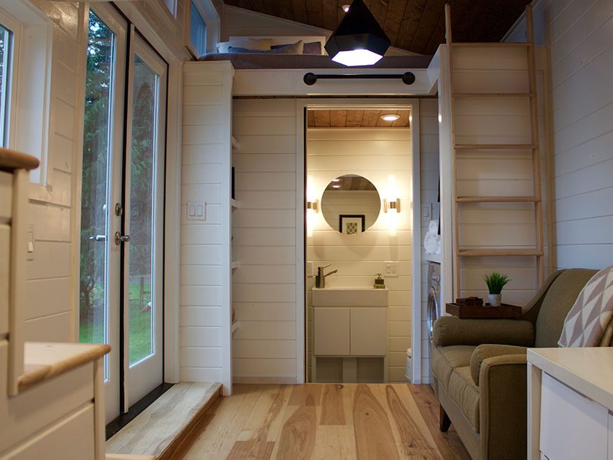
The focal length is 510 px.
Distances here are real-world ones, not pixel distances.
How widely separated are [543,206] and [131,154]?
255 cm

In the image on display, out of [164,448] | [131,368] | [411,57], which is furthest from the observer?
[411,57]

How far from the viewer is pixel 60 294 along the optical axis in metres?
2.04

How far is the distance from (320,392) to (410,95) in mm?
2265

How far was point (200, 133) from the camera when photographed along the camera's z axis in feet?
11.6

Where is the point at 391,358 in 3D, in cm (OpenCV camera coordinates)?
(82, 124, 485)

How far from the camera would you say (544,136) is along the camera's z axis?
3.30 m

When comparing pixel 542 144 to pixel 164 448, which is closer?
pixel 164 448

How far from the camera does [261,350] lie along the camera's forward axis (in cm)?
385

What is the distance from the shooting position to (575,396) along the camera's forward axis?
1.19 metres

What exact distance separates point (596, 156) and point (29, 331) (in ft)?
8.90

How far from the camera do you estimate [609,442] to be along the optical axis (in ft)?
3.40

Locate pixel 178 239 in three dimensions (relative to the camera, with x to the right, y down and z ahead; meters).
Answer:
(-0.86, 0.06, 3.45)

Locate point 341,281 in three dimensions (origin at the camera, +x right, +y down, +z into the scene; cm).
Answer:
(35, 51, 500)

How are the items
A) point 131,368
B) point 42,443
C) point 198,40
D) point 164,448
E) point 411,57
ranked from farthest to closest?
point 198,40, point 411,57, point 131,368, point 164,448, point 42,443

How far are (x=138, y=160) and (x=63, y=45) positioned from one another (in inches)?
39.8

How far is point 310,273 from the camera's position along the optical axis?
198 inches

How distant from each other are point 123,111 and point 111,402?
151 centimetres

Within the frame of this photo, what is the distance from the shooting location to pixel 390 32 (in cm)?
451

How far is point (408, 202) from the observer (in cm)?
494

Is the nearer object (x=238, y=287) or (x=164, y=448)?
(x=164, y=448)

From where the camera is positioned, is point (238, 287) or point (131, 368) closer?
point (131, 368)

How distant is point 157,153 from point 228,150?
465 millimetres
